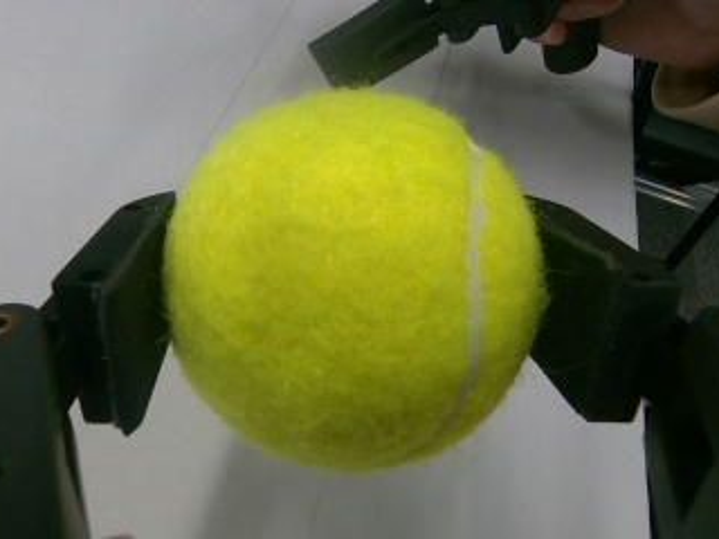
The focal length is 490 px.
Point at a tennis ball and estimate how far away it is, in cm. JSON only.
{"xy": [351, 266], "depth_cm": 5.8}
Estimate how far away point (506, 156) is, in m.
0.243
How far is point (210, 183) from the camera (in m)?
0.069
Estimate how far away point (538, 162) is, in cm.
24.4
